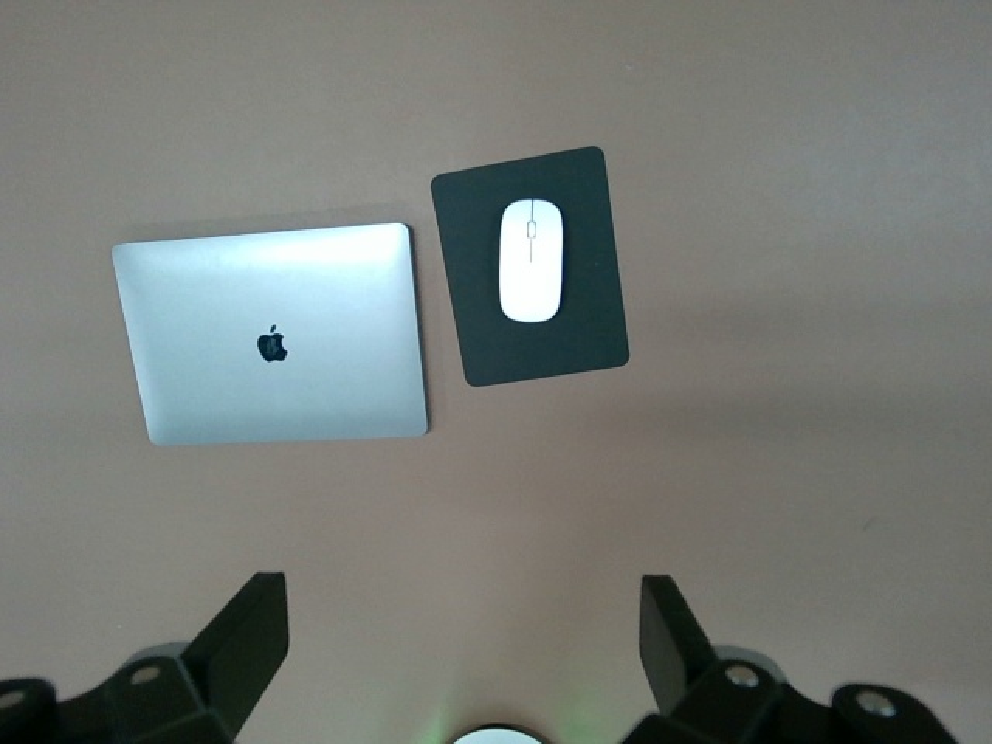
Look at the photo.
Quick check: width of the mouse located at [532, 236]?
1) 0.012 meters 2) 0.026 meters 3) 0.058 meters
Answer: 3
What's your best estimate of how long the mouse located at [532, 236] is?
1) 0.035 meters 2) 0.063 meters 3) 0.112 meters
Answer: 3
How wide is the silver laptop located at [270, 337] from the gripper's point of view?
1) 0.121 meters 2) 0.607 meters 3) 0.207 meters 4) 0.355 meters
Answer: 3
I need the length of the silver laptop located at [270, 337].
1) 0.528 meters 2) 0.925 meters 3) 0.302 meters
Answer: 3
